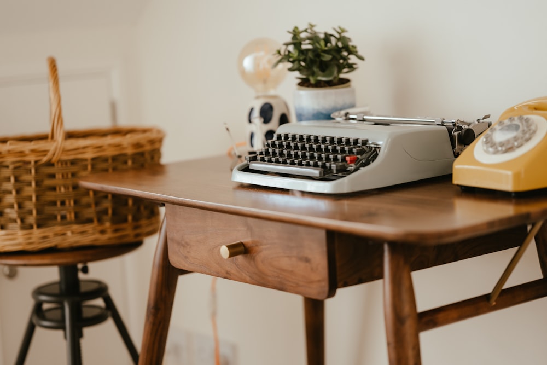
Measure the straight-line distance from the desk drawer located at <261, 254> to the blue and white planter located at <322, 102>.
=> 46 centimeters
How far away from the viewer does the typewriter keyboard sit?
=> 186 centimeters
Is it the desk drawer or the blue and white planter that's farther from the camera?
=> the blue and white planter
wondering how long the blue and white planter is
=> 12 centimeters
